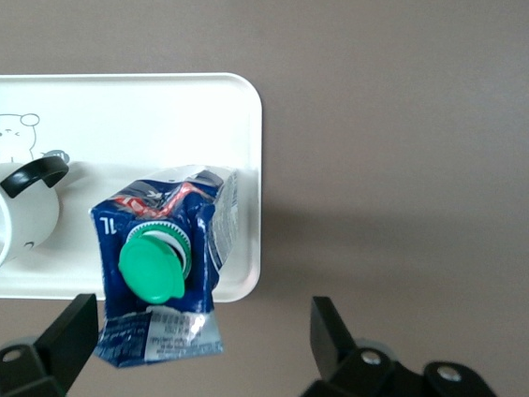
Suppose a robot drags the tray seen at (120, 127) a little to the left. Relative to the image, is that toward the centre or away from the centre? away from the centre
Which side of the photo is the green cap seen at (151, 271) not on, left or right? right
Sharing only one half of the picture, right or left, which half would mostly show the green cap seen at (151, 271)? left
